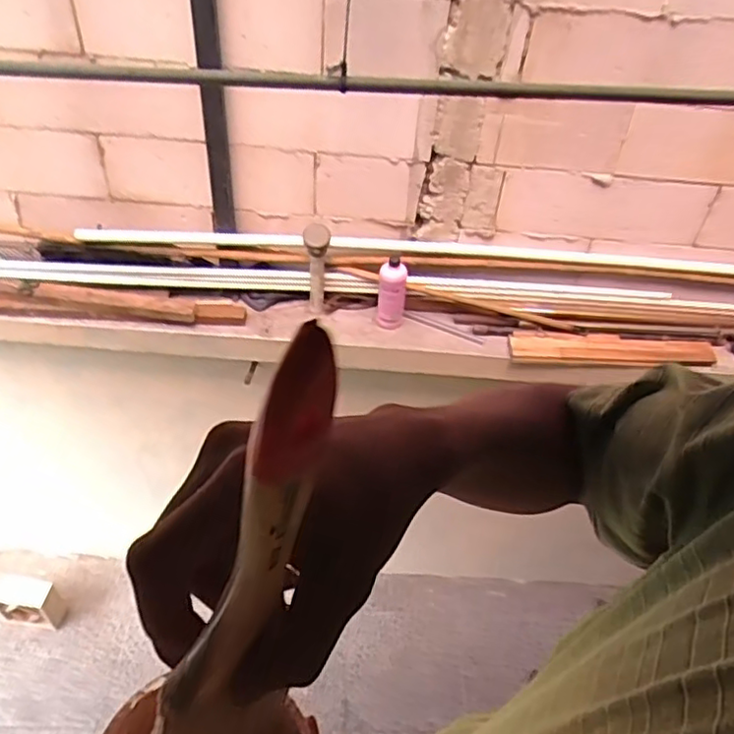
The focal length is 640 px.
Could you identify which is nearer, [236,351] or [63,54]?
[63,54]

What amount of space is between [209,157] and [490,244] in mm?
822

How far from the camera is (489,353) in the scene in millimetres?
1922

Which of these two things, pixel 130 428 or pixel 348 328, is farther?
pixel 130 428

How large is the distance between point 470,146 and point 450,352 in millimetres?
588

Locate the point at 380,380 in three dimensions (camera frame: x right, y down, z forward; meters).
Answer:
(0.042, 0.042, 2.033)

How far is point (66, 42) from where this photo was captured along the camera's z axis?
1.58 metres

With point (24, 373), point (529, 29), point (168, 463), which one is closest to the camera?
point (529, 29)

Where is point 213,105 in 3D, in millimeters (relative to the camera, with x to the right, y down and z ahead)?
(-382, -649, 1588)

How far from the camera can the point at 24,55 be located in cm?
160.9

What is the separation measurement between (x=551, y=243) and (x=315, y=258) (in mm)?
683

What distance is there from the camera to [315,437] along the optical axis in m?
0.20

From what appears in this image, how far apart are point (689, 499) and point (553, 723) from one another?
0.13 m

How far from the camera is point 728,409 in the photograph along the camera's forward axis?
1.062ft

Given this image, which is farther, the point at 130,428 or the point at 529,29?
the point at 130,428

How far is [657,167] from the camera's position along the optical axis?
1.67 metres

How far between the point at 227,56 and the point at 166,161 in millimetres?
318

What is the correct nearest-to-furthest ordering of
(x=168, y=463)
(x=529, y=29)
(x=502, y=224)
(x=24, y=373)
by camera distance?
(x=529, y=29), (x=502, y=224), (x=24, y=373), (x=168, y=463)

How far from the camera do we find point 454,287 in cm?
192.9

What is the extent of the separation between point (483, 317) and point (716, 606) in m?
1.74

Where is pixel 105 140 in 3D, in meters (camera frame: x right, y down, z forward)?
(-0.707, -0.614, 1.729)

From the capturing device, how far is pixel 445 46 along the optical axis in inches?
59.50

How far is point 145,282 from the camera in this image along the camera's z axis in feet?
6.44
